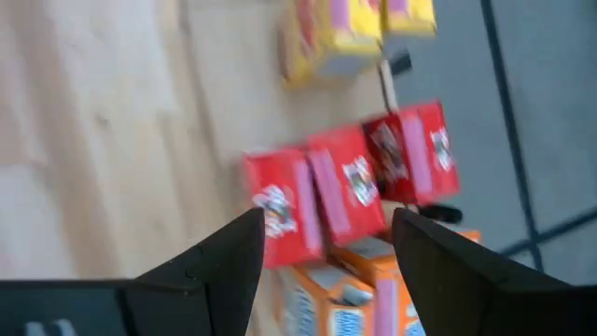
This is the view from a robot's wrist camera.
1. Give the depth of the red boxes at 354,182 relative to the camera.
176 millimetres.
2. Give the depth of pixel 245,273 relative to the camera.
80 millimetres.
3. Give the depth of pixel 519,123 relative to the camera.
1545 millimetres.
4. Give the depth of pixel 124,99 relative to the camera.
300 millimetres.
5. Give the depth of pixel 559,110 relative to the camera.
1647 millimetres.
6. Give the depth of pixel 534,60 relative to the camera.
1598 millimetres.
